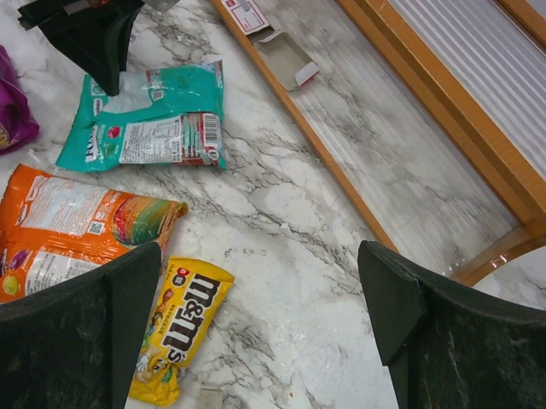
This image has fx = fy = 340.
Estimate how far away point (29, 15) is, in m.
0.278
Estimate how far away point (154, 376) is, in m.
0.268
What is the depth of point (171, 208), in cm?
32.5
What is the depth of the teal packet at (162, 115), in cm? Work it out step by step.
Real span ≈ 15.4 cm
Edge pixels: (75, 118), (222, 114)
Apparent span = √((222 - 75)² + (118 - 114)²) = 147 px
Depth = focal length · real span / apparent span = 340 · 15.4 / 147 = 35.6 cm
